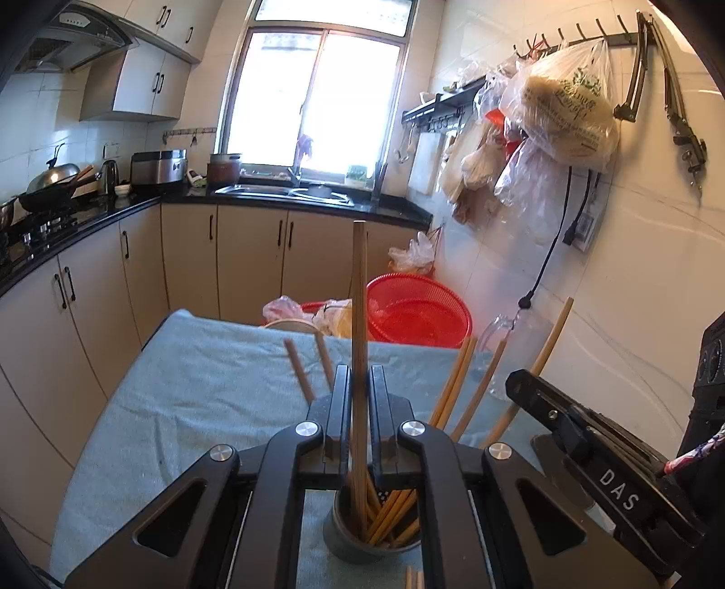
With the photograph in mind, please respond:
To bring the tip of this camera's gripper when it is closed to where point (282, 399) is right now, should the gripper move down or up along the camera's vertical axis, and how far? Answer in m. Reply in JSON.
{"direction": "down", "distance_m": 0.098}

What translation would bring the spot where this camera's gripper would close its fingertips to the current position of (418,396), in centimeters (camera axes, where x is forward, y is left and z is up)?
(28.3, -9.2, -11.3)

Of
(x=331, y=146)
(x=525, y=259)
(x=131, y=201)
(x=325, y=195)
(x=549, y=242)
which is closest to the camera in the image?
(x=549, y=242)

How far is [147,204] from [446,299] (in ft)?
4.60

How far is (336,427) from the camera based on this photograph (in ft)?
0.27

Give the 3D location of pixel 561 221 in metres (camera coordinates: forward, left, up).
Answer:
(0.513, -0.473, 0.190)

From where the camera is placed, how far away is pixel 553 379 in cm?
51.6

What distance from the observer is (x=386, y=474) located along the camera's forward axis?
0.06m

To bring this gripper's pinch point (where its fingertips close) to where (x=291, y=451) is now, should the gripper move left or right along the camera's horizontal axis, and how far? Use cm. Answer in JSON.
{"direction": "left", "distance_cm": 1.9}

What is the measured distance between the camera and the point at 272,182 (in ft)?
5.31

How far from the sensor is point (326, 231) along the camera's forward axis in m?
1.32

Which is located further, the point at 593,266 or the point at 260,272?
the point at 260,272

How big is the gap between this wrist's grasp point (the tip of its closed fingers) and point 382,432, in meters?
0.05

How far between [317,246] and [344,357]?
98.6cm

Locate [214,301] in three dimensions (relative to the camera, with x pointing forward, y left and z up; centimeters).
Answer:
(143.7, 83.4, 0.0)

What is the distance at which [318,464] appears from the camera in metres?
0.07

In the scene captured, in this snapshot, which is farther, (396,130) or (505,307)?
(396,130)

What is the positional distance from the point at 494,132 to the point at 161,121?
2056 millimetres

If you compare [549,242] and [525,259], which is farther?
[525,259]

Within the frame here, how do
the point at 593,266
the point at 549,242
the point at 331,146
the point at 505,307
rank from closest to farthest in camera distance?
the point at 593,266 → the point at 549,242 → the point at 505,307 → the point at 331,146

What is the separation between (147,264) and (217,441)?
129.4 centimetres

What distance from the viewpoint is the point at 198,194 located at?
1202mm

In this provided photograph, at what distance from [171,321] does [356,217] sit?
40.87 inches

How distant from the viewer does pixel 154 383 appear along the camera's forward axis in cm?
30.4

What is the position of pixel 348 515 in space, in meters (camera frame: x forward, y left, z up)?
(0.163, 0.009, -0.158)

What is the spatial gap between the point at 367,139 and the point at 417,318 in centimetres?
137.3

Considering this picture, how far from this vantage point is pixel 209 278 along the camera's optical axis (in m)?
1.36
